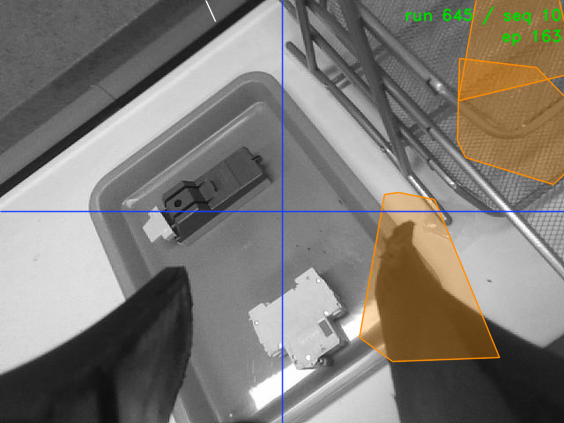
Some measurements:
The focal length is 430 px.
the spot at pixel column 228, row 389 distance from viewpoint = 40.6 cm
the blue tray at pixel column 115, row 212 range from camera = 50.1 cm
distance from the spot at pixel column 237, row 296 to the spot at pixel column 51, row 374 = 37.7 cm
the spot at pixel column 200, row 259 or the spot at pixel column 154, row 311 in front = The spot at pixel column 154, row 311
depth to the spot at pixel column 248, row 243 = 45.0 cm
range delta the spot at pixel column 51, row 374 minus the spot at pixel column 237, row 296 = -36.8 cm
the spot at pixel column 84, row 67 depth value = 50.1 cm
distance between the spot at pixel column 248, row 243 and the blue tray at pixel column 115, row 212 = 16.8 cm
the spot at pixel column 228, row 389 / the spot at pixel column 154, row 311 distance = 35.3 cm
